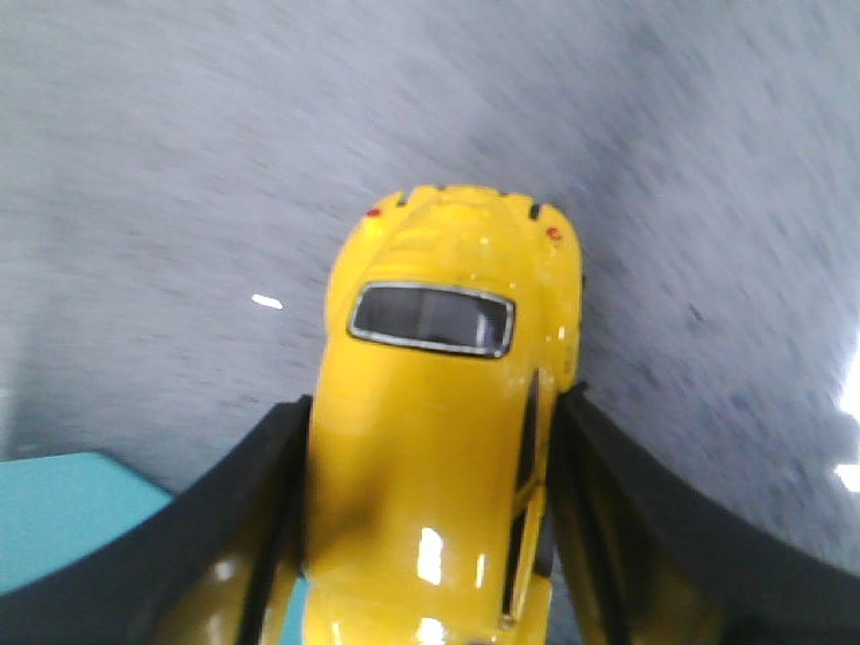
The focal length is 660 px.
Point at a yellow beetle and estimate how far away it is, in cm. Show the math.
Location: (454, 296)
Opposite edges: (314, 405), (549, 432)
Span in pixels = √((549 - 314)² + (432 - 405)²) = 237 px
Physical span ≈ 4.0 cm
Depth = focal length · physical span / span in pixels = 660 · 4.0 / 237 = 11.1 cm
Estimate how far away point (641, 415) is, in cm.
19.8
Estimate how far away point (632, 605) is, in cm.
8.4
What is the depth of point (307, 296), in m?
0.244
